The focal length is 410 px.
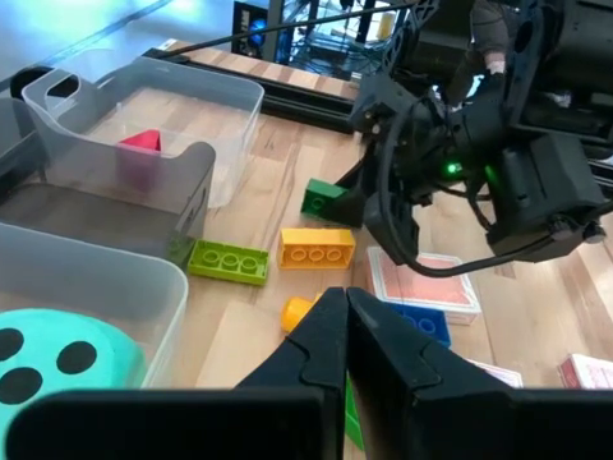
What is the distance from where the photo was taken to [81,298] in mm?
276

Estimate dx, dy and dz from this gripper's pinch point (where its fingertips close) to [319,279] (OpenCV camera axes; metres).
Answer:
(0.000, 0.024, 0.258)

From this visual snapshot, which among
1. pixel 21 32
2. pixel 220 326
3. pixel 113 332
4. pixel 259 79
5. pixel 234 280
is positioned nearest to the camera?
pixel 113 332

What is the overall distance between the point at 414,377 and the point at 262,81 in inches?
24.52

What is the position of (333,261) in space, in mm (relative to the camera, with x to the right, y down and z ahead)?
(25, 28, 376)

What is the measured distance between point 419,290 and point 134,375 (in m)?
0.236

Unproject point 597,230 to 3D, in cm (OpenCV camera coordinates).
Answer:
(18.4, 0.0, 25.7)

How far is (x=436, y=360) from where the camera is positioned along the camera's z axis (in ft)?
0.217

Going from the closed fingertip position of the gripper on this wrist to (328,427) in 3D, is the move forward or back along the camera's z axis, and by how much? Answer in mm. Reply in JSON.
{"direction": "back", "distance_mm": 72}

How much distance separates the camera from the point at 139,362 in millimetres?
210

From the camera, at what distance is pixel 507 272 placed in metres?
0.416

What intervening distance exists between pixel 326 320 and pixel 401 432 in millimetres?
26

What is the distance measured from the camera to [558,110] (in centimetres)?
25.9

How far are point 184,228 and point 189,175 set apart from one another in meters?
0.081

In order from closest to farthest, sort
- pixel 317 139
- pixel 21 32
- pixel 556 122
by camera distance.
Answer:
pixel 556 122, pixel 317 139, pixel 21 32

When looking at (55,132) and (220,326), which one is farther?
(55,132)

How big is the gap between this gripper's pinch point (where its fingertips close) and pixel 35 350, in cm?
16.1

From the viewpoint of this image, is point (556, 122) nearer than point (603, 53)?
No

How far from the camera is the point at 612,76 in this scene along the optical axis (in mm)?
242

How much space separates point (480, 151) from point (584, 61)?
0.272 feet

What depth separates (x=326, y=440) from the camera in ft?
0.120

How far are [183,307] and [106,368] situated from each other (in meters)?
0.051

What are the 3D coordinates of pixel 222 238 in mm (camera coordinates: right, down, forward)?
(-77, 8, 384)

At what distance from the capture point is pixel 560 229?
9.74 inches

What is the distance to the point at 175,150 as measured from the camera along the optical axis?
1.544 ft

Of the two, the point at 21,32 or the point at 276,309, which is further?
the point at 21,32

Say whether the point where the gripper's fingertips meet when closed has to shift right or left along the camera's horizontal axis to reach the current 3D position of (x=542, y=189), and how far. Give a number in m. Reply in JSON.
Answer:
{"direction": "right", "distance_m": 0.134}
